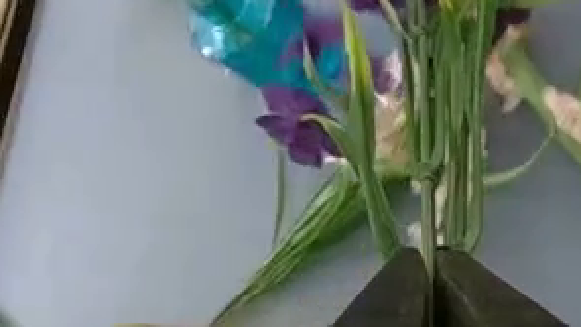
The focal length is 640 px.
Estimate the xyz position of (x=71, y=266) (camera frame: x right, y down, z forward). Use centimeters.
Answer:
(-16.5, 7.9, 51.3)

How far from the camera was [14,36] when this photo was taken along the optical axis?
0.621 m

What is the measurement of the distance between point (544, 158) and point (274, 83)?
0.170m

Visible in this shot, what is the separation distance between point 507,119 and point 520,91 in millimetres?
19

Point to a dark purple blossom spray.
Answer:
[414,38]

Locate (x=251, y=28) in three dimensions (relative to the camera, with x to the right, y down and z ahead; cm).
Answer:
(-2.1, -7.7, 37.2)

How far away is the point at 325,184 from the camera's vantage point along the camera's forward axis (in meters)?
0.401

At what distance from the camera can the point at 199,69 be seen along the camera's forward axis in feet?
1.630

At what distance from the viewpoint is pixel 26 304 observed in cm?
52.8

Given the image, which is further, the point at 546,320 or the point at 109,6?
the point at 109,6

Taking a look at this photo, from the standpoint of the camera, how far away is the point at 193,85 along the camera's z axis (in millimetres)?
495

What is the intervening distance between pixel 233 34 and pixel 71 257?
0.245 meters

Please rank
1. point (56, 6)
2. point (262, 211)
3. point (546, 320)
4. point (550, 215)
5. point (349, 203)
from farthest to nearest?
point (56, 6)
point (262, 211)
point (349, 203)
point (550, 215)
point (546, 320)

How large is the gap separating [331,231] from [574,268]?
142 mm

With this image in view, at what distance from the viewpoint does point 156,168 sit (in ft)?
1.620

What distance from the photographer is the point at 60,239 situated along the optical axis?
0.528 meters

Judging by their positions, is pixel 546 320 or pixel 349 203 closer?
pixel 546 320

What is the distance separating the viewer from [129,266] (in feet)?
1.583
